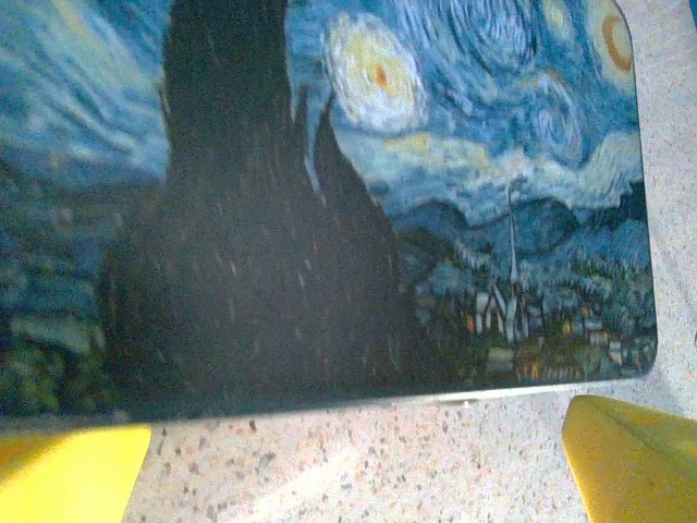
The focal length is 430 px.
To aim at the blue-and-yellow swirl painting @ (x=277, y=204), must I shift up or down in what my camera sees?

up

Looking at the image, is the blue-and-yellow swirl painting @ (x=277, y=204) situated on the gripper's left or right?

left

